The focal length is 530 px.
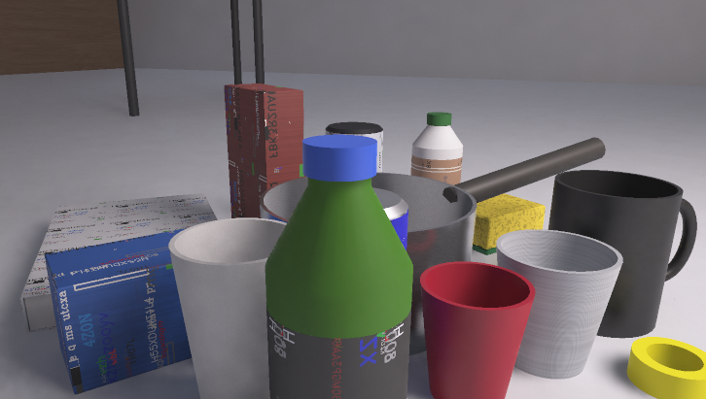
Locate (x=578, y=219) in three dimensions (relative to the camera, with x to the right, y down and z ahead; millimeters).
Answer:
(167, 15, 400)

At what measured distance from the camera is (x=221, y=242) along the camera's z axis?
1.046 ft

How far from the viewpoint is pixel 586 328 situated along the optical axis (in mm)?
341

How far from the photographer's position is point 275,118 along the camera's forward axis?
0.46m

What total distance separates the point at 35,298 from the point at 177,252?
0.660ft

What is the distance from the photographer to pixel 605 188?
0.46 metres

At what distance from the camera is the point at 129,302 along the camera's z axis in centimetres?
33.3

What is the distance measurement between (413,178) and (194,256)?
0.24 metres

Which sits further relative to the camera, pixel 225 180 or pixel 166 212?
pixel 225 180

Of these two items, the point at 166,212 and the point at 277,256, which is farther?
the point at 166,212

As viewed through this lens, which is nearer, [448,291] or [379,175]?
[448,291]

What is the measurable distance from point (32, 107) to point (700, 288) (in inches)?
74.34

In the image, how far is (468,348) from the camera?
0.30m

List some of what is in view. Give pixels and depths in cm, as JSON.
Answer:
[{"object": "cup", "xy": [560, 296], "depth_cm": 32.9}]

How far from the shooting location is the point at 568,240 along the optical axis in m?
0.39

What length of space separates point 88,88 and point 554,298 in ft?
8.27

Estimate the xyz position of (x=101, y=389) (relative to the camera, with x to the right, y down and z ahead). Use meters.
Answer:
(-0.161, 0.122, 0.333)

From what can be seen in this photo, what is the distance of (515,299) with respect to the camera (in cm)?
33.1
